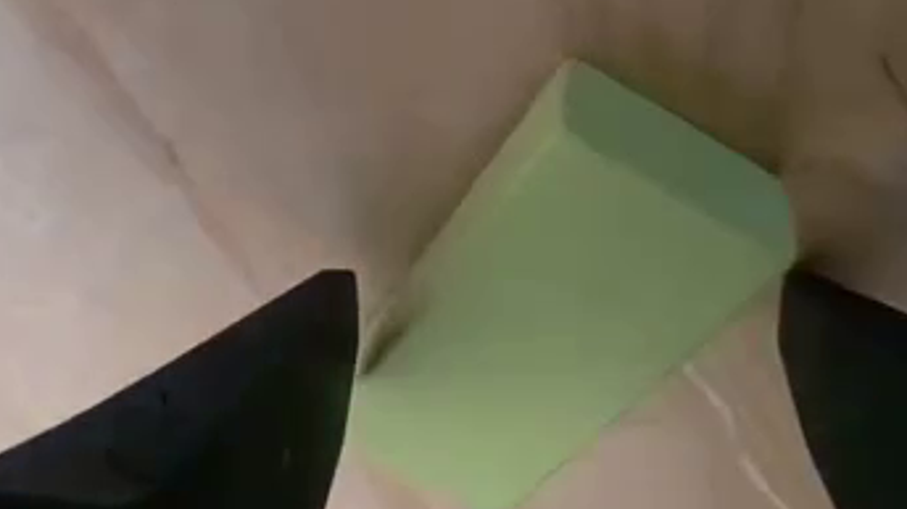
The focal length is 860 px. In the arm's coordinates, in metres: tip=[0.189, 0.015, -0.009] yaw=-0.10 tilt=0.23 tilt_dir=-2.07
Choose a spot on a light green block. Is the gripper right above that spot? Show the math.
Light green block: at (576, 283)
Where the gripper would land: (578, 320)
Offset right in the picture: about -0.001 m
Offset up in the picture: about 0.012 m
Picture right, in the arm's axes = (cos(yaw), sin(yaw)) = (cos(-0.10), sin(-0.10)) = (0.995, -0.100)
Picture up, in the arm's axes = (-sin(yaw), cos(yaw)) = (0.100, 0.995)
Move = offset right * picture right + offset up * picture up = -0.001 * (0.995, -0.100) + 0.012 * (0.100, 0.995) = (0.000, 0.012) m
Goal = tip + move = (0.189, 0.015) + (0.000, 0.012) = (0.189, 0.027) m
Distance to move = sqrt(0.000^2 + 0.012^2) = 0.012 m
Lined up (within 0.02 m)? 0.012 < 0.02, so yes
